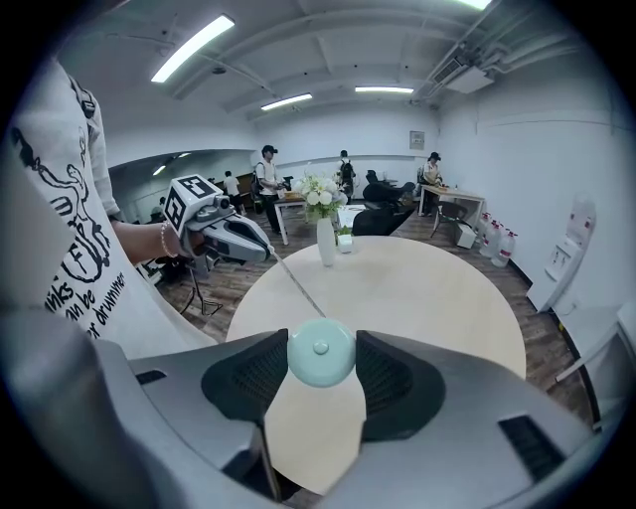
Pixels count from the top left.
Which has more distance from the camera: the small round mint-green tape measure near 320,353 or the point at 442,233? Looks like the point at 442,233.
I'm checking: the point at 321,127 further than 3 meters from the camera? yes
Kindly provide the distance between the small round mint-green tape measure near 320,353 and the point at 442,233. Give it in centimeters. Best guess: 338.7 centimeters.
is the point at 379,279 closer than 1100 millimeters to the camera yes
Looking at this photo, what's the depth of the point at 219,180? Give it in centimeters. Somewhere near 477.5 centimeters.
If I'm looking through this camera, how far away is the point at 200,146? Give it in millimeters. Around 2501 millimeters.
